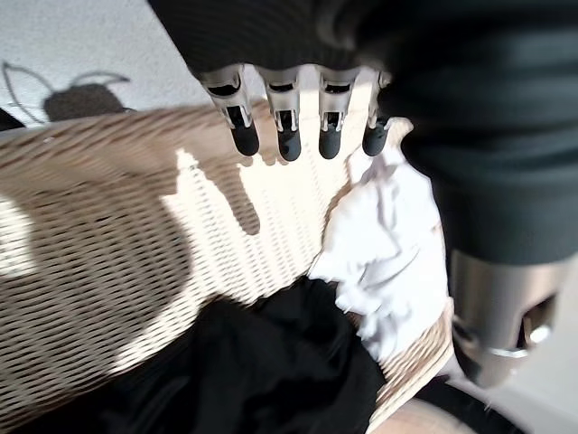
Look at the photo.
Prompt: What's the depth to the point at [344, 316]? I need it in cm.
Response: It's about 29.7 centimeters away.

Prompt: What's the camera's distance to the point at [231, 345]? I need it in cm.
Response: Looks like 24.7 centimeters.

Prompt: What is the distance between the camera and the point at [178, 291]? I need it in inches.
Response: The camera is 9.5 inches from the point at [178, 291].

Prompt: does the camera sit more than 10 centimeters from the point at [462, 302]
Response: No

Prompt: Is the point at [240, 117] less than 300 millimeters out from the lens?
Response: Yes

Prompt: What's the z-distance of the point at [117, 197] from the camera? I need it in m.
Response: Maybe 0.216 meters.

